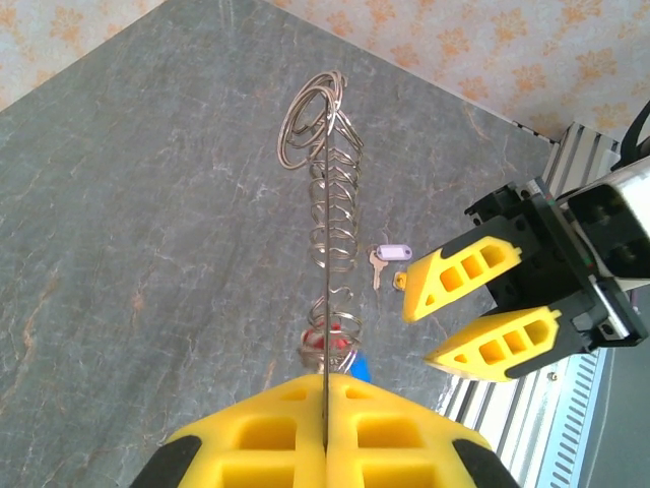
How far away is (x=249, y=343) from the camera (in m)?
0.448

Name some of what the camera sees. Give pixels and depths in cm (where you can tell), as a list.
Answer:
- yellow-orange key [400,280]
- keyring [326,203]
- white key [390,251]: 51.9 cm

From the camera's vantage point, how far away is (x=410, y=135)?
2.044ft

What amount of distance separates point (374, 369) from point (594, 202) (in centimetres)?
32.5

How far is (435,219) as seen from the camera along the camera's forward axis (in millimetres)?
556

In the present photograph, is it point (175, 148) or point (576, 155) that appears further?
point (576, 155)

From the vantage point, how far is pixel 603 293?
7.88 inches

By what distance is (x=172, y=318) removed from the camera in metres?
0.450

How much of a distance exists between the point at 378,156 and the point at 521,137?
0.253 meters

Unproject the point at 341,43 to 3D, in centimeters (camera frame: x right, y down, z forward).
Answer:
(3.9, -35.9, 70.7)

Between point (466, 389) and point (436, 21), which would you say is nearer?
point (466, 389)

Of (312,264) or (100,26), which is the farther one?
(100,26)

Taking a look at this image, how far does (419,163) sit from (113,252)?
0.437 meters

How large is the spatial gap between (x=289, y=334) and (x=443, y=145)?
0.380 m

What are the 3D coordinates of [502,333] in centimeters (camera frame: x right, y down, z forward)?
(8.9, 4.4, 19.5)

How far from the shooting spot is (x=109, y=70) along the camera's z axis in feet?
2.006

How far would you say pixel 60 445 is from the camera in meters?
0.382

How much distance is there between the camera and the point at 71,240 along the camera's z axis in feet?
1.569
